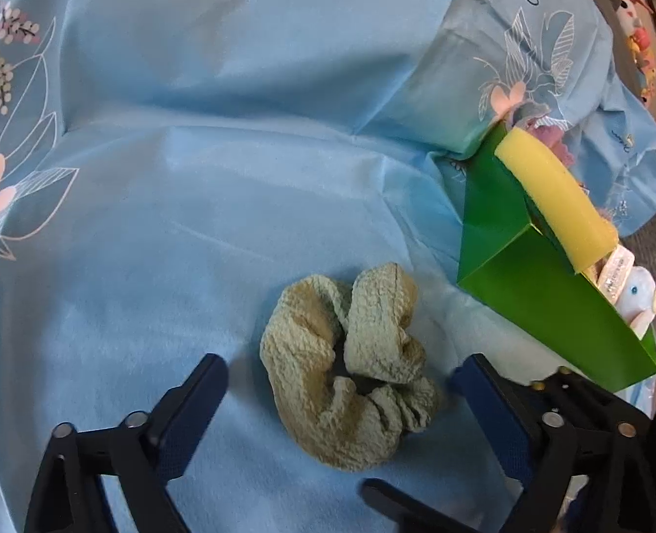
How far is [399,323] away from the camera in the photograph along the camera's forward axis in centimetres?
11.9

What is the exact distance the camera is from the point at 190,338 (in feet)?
0.399

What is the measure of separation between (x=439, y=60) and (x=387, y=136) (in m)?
0.085

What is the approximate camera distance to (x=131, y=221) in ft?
0.454

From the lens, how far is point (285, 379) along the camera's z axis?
10.5 centimetres

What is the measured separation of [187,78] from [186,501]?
23.8 centimetres

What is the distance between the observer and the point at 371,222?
0.649 ft

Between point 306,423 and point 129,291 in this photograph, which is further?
point 129,291

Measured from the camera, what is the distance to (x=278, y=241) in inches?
6.52

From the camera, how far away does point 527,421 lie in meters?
0.063

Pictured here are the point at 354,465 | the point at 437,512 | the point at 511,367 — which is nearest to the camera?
the point at 437,512

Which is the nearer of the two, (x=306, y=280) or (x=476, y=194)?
(x=306, y=280)

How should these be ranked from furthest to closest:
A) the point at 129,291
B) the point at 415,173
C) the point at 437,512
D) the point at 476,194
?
the point at 476,194
the point at 415,173
the point at 129,291
the point at 437,512

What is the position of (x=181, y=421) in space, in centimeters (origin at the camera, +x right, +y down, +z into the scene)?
(-4.4, 4.5, 7.3)

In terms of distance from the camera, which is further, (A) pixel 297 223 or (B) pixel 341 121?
(B) pixel 341 121

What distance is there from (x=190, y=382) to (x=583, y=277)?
21.4cm

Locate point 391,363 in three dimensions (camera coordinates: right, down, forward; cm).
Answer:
(2.6, 4.1, 12.0)

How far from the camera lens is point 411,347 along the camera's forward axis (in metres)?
0.125

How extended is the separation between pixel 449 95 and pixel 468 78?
0.083 ft

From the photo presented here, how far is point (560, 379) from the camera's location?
4.84 inches

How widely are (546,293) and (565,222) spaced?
0.060 metres

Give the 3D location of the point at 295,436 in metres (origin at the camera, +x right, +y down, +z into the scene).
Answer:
(-0.012, 0.061, 0.096)

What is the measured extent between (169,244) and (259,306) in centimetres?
5.8
